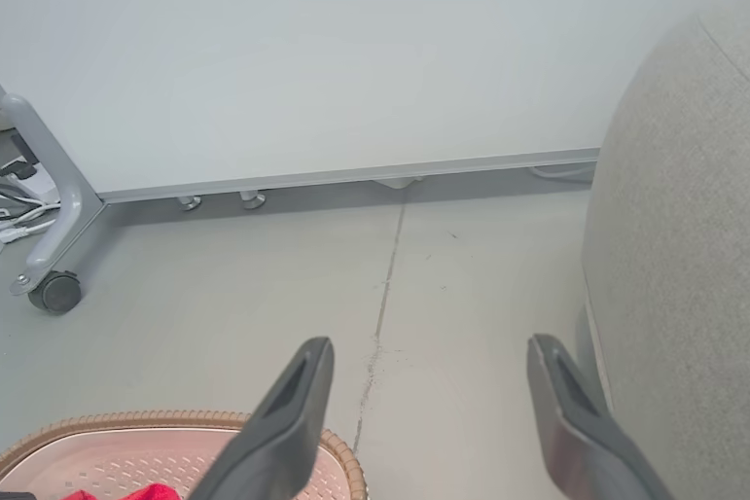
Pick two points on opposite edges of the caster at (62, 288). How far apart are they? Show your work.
True span ≈ 6.4 cm
Endpoints: (41, 309), (76, 276)
Apparent span = √((76 − 41)² + (309 − 276)²) = 48 px
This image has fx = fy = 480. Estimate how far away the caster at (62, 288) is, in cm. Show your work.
Depth = focal length × true span / apparent span = 480 × 6.4 / 48 = 64.0 cm
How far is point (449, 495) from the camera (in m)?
0.443
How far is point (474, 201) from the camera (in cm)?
74.0
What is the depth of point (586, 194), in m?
0.723
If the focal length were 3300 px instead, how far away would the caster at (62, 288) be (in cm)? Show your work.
Depth = focal length × true span / apparent span = 3300 × 6.4 / 48 = 440.0 cm
